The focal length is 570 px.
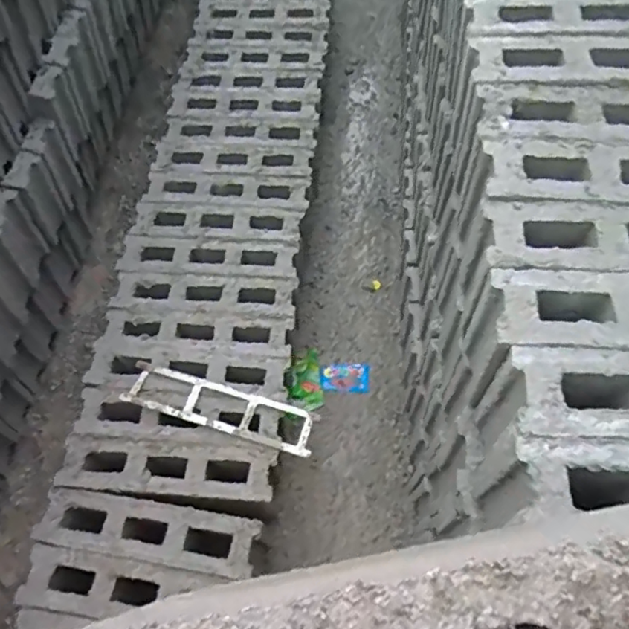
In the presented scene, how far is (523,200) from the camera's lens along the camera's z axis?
69.0 centimetres

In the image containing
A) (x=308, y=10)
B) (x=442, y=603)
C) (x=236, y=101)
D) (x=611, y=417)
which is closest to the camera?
(x=442, y=603)

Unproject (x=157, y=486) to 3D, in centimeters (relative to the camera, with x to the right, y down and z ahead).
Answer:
(-29.1, 31.9, 105.7)

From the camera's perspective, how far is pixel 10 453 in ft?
4.363

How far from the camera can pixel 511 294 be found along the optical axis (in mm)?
626

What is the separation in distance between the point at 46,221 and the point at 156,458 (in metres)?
0.634

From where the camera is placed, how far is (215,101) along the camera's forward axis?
5.265 ft

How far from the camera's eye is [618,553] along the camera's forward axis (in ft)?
0.788

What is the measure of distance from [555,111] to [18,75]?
3.354 ft

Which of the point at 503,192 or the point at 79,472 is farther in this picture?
the point at 79,472

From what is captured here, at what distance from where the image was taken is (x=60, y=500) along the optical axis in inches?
41.60

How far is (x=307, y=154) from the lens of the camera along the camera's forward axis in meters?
1.487

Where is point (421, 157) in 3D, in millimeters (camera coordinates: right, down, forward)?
(246, -360, 1306)

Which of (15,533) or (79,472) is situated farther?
(15,533)

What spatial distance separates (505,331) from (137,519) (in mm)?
752

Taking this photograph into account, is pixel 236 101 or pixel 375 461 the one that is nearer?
pixel 375 461

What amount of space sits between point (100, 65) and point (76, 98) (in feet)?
0.893

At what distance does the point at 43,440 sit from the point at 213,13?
1.392 meters

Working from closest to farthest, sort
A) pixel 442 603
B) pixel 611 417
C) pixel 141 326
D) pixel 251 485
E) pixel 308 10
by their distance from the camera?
pixel 442 603 < pixel 611 417 < pixel 251 485 < pixel 141 326 < pixel 308 10

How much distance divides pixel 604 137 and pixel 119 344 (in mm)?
972

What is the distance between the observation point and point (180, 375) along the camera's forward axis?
45.77 inches

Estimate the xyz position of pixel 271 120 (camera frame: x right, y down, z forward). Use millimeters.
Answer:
(-118, -536, 1572)

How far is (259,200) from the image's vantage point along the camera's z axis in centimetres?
141.5
